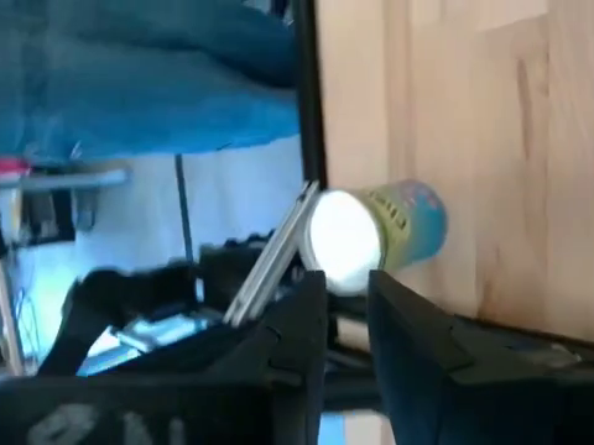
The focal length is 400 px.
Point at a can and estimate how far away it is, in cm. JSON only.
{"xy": [374, 228], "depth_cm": 24.4}
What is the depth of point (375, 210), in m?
0.250
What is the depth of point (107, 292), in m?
0.478
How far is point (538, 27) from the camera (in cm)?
24.7
